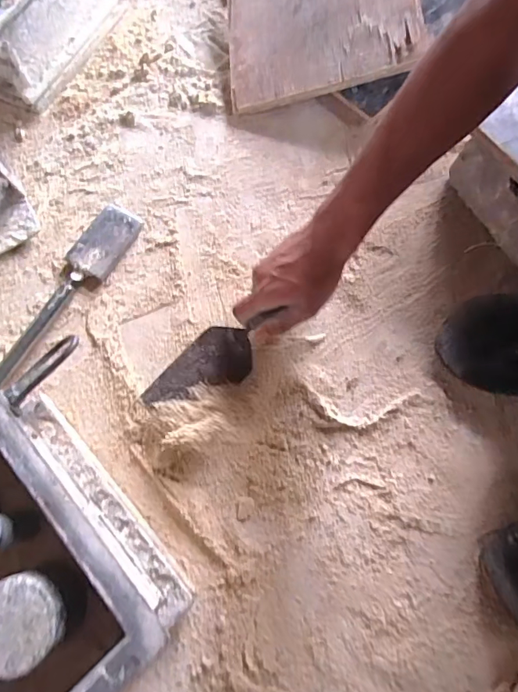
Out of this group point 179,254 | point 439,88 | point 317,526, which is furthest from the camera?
point 179,254

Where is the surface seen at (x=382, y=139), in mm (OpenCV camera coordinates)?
(102, -175, 383)

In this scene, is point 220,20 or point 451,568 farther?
point 220,20

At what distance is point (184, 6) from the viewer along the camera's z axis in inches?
25.95

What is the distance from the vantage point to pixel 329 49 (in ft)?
1.871

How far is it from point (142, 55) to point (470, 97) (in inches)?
18.67

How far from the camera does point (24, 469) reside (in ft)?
1.174

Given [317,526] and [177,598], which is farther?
[317,526]

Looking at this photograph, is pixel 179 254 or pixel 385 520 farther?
pixel 179 254

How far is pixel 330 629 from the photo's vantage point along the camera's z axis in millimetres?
452

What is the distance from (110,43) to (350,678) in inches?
32.02

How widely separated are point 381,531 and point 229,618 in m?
0.163

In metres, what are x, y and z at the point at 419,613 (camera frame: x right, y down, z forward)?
(0.142, 0.238, 0.463)

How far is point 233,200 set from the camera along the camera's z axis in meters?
0.573

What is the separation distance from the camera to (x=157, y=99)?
0.607 meters

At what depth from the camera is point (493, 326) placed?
505 millimetres

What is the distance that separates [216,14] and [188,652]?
803 millimetres

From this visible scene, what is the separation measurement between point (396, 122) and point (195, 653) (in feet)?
1.604

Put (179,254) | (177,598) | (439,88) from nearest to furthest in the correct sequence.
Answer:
(439,88) → (177,598) → (179,254)

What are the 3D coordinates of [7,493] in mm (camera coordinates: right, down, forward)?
(-229, 131, 418)

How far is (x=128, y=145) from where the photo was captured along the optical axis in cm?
58.7

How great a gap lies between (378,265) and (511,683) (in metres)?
0.403

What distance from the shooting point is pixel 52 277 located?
20.95 inches
